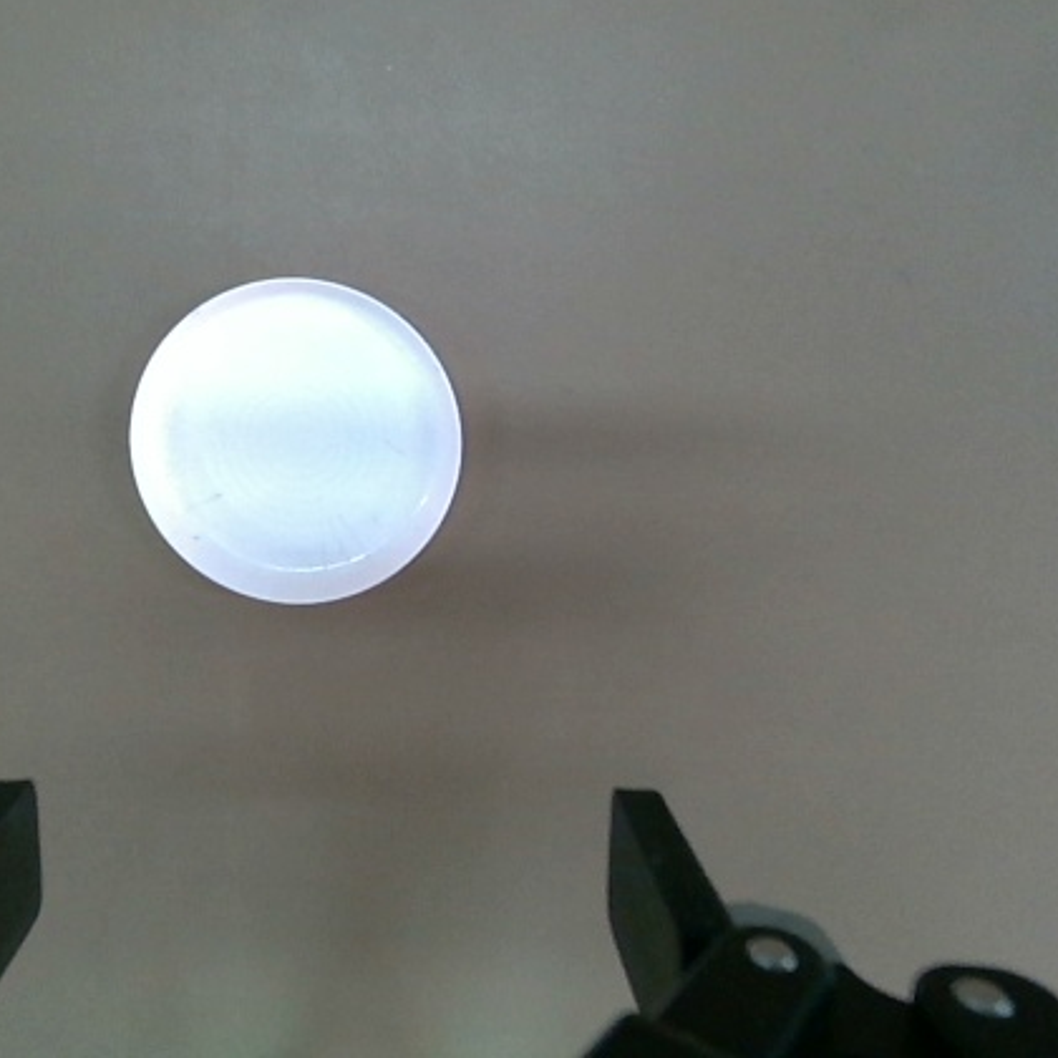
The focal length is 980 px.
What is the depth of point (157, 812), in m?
0.608
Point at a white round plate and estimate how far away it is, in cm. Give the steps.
Location: (298, 434)
Edges: (132, 442), (459, 442)
Size in the image = 459 - 132 = 327 px
Physical size ≈ 18.4 cm
Distance from the camera = focal length * physical size / size in the image = 980 * 18.4 / 327 = 55.1 cm
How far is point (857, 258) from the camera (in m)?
0.538
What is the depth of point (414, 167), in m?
0.531
